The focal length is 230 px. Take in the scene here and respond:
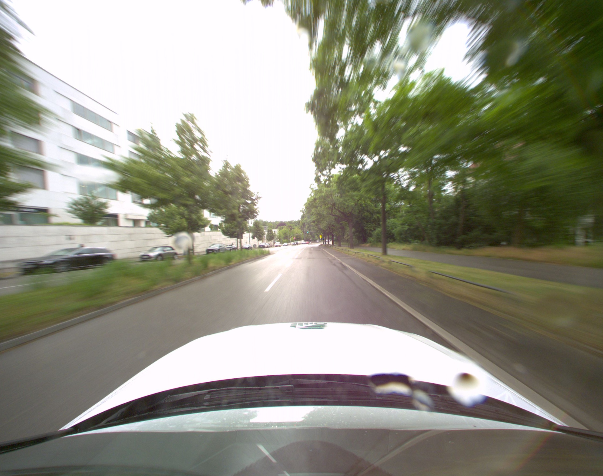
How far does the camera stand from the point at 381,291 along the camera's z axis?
20.5ft

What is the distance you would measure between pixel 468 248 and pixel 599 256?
9.28 meters

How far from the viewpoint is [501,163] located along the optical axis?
4140mm

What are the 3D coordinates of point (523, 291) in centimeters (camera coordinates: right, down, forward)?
(436, 108, 452)

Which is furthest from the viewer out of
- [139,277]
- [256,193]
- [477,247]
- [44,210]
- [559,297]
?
[44,210]

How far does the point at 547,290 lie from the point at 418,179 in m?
3.25

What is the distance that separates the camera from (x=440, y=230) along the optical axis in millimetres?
17378

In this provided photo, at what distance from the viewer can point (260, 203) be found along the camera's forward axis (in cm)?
2044

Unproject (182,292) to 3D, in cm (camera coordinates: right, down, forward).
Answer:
(-388, 172, 708)

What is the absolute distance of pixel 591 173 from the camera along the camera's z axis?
30.6 feet

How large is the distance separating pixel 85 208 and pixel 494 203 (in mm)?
33846

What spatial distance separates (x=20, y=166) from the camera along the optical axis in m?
4.68

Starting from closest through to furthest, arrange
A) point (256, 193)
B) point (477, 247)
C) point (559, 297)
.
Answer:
point (559, 297) → point (477, 247) → point (256, 193)

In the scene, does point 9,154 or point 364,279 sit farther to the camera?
point 364,279

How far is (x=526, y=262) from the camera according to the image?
29.6ft

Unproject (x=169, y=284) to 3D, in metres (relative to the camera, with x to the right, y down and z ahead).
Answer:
(-4.53, 1.59, 7.52)

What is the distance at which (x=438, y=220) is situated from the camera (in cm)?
1724

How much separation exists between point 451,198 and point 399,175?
18.8m

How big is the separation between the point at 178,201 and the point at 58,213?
2464 cm

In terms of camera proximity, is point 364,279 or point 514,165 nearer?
point 514,165

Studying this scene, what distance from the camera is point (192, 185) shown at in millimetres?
9901

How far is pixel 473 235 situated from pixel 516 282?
1166 cm

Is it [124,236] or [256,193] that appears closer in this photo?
[256,193]
